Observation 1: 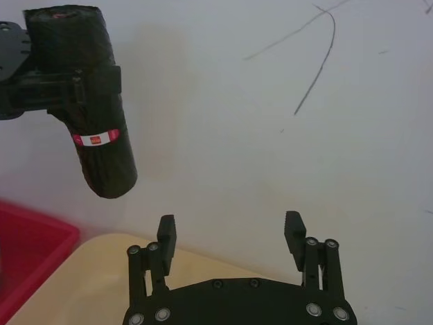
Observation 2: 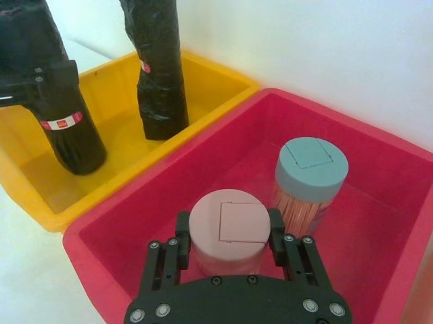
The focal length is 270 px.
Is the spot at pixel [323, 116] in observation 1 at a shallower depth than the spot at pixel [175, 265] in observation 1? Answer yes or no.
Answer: Yes
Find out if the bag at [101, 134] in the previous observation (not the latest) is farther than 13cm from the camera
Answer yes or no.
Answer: Yes
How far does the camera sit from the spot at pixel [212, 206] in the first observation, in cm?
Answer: 36.3cm
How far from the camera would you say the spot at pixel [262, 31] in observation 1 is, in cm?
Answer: 25.6cm
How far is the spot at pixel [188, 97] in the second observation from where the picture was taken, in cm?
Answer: 37.5cm
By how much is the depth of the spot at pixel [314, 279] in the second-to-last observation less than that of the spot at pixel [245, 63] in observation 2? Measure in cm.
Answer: 18.4cm
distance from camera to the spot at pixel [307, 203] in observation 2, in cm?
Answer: 19.0cm
